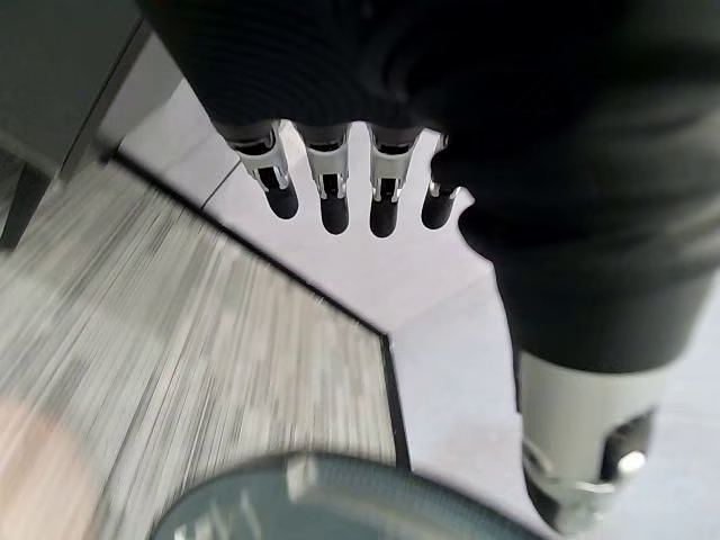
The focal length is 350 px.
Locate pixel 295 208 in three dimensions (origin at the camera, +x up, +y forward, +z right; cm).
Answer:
(4.2, 17.9, -3.7)

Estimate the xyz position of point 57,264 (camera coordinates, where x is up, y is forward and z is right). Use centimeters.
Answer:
(4.7, 62.9, -55.3)

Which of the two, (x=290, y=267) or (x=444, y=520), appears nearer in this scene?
(x=444, y=520)

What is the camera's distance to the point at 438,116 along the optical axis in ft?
0.199

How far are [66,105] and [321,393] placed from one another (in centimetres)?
80.4

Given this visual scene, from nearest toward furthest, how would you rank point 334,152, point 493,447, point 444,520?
1. point 334,152
2. point 444,520
3. point 493,447

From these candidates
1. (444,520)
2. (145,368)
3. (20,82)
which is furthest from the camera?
(145,368)

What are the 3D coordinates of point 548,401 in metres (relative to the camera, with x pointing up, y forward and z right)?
(-0.023, 0.072, 0.037)

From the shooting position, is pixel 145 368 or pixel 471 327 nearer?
pixel 145 368

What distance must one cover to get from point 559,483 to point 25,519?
25.24 inches

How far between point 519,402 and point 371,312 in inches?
49.00

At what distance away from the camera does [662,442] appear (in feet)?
2.417

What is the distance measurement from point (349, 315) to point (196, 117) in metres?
0.780

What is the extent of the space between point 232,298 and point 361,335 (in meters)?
0.553

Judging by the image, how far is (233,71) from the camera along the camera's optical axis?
0.231 feet

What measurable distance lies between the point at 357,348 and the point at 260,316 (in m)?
0.422

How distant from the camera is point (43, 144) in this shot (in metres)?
0.441

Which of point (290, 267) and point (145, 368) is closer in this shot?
point (145, 368)

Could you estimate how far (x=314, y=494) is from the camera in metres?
0.228

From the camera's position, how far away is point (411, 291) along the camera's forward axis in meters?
1.266

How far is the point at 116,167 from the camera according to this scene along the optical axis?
844 millimetres

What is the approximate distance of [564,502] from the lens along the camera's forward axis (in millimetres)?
81

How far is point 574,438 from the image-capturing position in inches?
2.83
